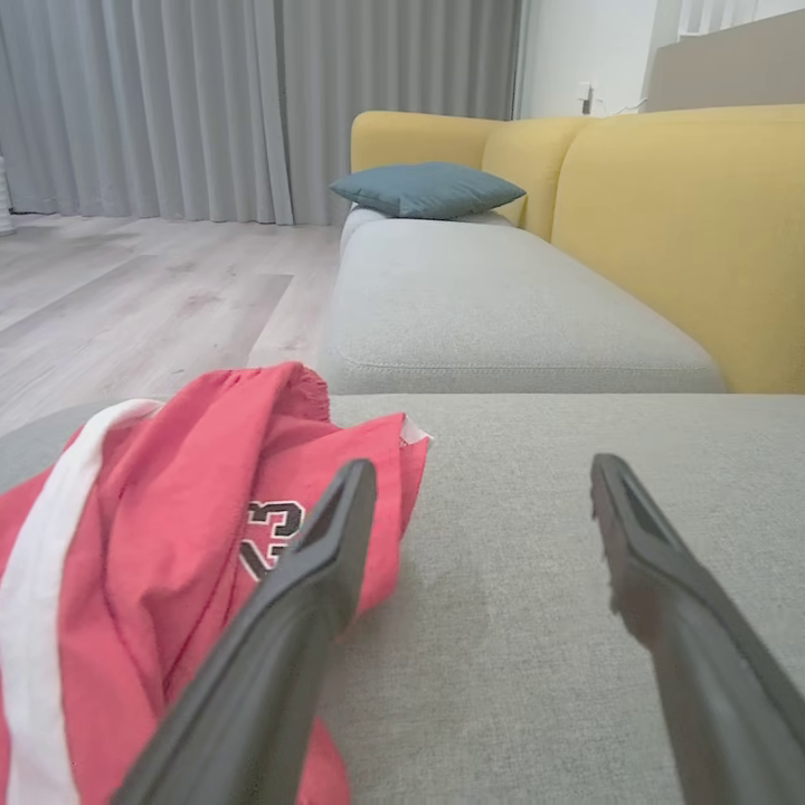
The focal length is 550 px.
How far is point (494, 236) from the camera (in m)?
1.42
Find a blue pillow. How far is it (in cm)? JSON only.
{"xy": [423, 188], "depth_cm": 166.1}
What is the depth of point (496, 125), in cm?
265.2
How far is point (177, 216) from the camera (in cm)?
334.7
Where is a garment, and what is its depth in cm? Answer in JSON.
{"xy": [100, 580], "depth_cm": 17.9}
